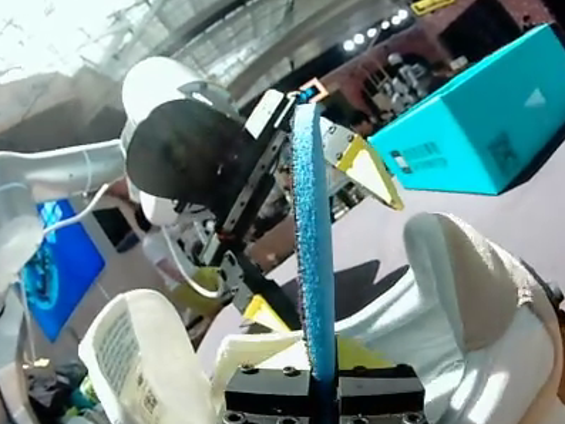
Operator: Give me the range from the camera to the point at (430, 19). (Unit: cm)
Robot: 447.0 centimetres
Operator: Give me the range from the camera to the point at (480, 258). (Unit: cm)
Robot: 8.7 centimetres
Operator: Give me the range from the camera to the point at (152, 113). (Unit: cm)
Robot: 15.8 centimetres
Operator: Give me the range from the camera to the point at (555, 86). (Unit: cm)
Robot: 27.3 centimetres
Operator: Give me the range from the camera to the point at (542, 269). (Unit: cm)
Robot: 15.5 centimetres
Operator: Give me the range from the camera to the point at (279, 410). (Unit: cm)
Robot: 6.9 centimetres
